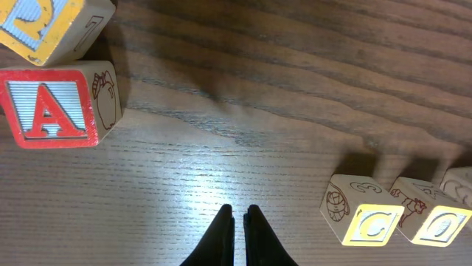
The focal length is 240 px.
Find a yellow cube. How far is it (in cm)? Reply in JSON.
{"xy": [435, 217], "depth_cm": 14.1}
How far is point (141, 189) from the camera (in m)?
0.140
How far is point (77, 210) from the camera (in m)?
0.140
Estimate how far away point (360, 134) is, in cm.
14.6
